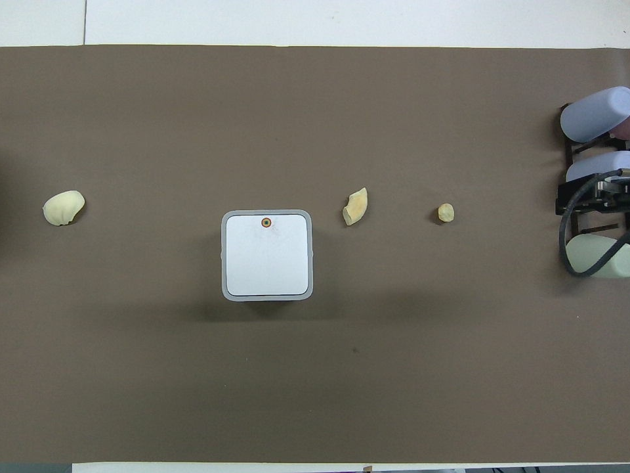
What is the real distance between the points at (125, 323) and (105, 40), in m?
0.561
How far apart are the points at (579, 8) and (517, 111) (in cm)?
26.1
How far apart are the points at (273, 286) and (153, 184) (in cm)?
32.8
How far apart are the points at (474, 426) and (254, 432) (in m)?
0.399
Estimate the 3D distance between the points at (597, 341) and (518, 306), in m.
0.160
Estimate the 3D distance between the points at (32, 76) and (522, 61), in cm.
97.0
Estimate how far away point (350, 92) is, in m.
0.886
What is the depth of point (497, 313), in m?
0.841
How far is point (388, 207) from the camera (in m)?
0.865
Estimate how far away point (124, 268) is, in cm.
85.1
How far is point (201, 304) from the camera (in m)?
0.845
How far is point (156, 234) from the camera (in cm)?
85.4
